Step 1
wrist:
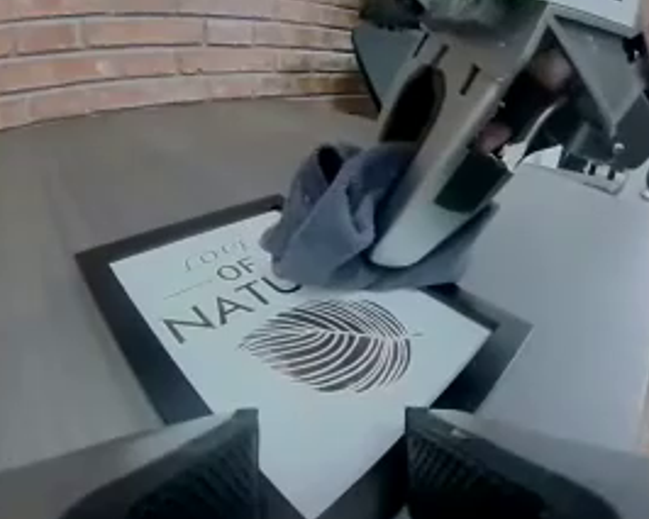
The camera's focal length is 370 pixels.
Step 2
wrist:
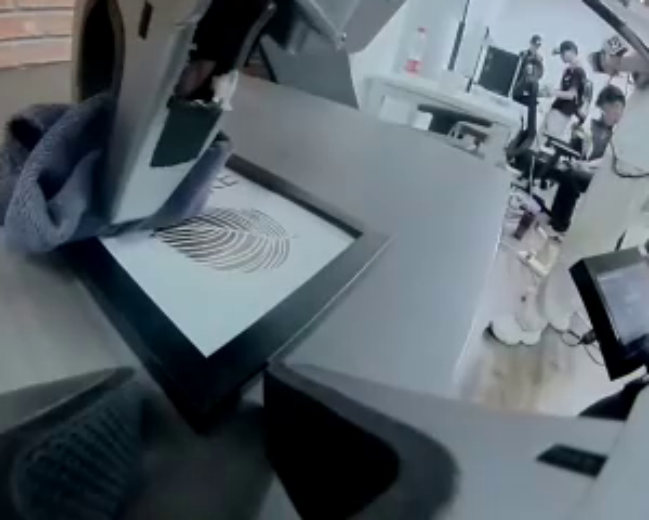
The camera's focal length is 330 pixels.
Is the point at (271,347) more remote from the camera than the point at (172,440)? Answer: yes
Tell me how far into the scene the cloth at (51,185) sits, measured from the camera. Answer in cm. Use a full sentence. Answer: Seen from the camera, the cloth at (51,185) lies at a depth of 8.4 centimetres.
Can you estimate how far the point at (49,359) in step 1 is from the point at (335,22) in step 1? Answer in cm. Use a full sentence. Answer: The direct distance between the point at (335,22) in step 1 and the point at (49,359) in step 1 works out to 99.7 centimetres.
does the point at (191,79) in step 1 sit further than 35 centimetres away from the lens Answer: yes
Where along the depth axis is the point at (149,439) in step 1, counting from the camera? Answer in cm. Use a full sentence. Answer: Seen from the camera, the point at (149,439) in step 1 lies at a depth of 7.0 centimetres.
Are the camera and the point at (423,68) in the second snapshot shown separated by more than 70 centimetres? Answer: yes
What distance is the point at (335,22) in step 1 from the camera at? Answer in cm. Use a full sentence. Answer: The range from the camera to the point at (335,22) in step 1 is 86.4 centimetres.
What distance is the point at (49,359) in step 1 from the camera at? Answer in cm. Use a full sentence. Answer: The point at (49,359) in step 1 has a depth from the camera of 14.2 centimetres.
